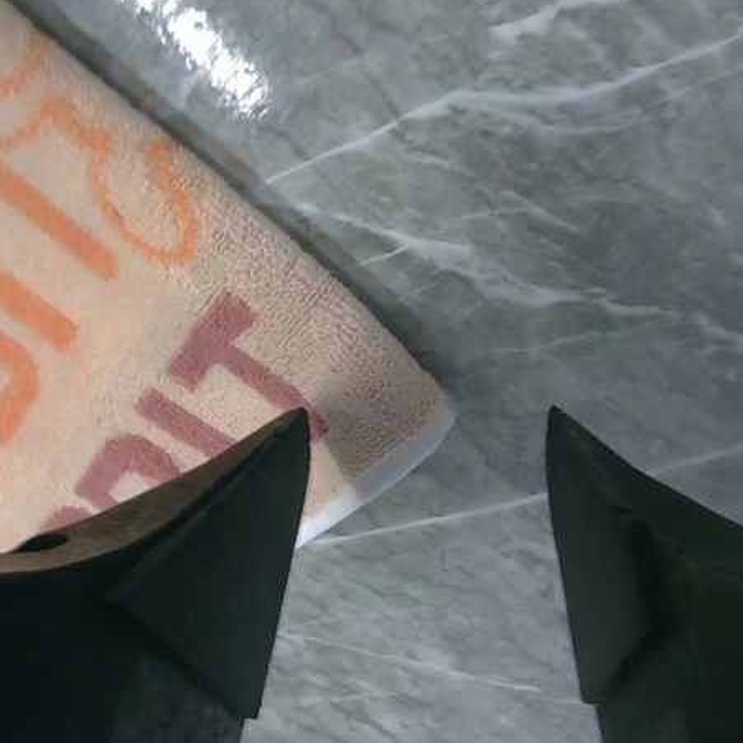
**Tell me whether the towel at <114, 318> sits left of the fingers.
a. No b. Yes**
b.

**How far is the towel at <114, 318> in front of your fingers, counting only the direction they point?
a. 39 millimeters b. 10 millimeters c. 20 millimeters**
c.

